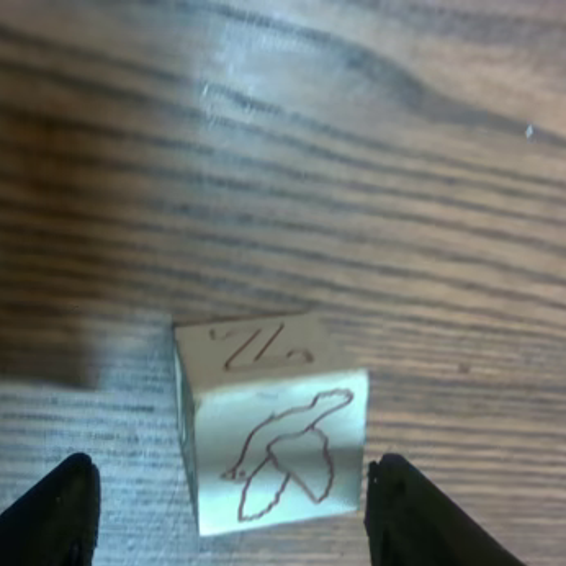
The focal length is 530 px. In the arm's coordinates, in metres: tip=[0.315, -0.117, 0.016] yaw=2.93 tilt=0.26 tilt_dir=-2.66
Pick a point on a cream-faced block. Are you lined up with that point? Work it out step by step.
Cream-faced block: pixel (270, 383)
Where the gripper would land: (222, 483)
Error right in the image: about 0.007 m
Error up in the image: about 0.021 m
Image right, in the arm's axes = (cos(yaw), sin(yaw)) = (cos(2.93), sin(2.93)) = (-0.978, 0.210)
Image up, in the arm's axes = (-sin(yaw), cos(yaw)) = (-0.210, -0.978)
Move = error right * image right + error up * image up = 0.007 * (-0.978, 0.210) + 0.021 * (-0.210, -0.978) = (-0.011, -0.019) m
New position = tip + move = (0.315, -0.117) + (-0.011, -0.019) = (0.304, -0.136) m
Distance to move = sqrt((-0.011)^2 + (-0.019)^2) = 0.022 m
Lined up (within 0.02 m)? 0.022 >= 0.02, so no
